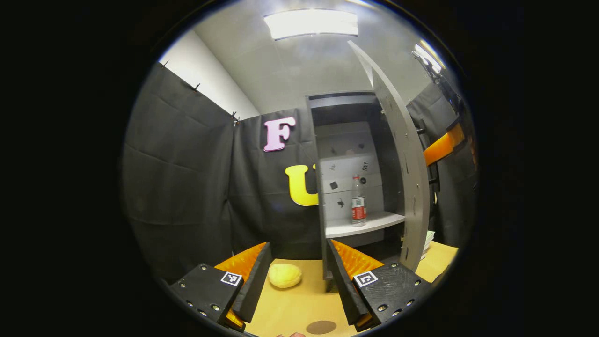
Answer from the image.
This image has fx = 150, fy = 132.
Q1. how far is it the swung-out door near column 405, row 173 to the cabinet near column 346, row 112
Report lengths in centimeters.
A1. 42.8

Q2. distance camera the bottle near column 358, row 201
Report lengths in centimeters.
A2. 54.1

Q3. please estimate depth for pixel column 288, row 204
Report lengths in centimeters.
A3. 97.5

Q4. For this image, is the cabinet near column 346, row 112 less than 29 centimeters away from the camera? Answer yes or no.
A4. No

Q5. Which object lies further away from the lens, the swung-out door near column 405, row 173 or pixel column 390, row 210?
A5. pixel column 390, row 210

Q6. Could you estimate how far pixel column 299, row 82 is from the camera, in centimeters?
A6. 234.0

